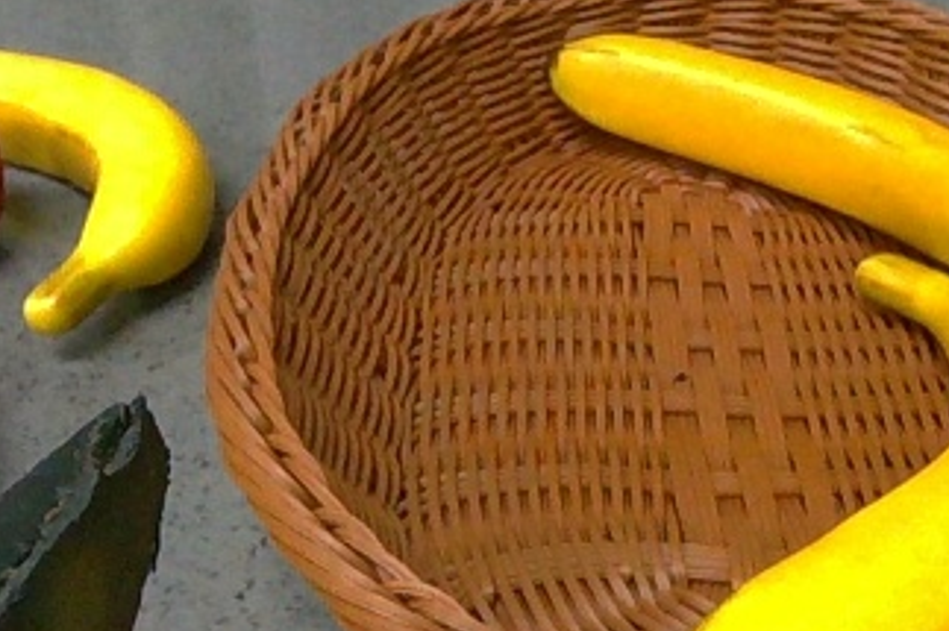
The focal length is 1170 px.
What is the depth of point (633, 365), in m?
0.331
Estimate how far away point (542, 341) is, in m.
0.340
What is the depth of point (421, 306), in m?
0.350
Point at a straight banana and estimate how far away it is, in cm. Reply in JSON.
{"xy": [800, 142], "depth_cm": 38.2}
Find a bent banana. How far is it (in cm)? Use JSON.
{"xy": [947, 541], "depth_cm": 22.9}
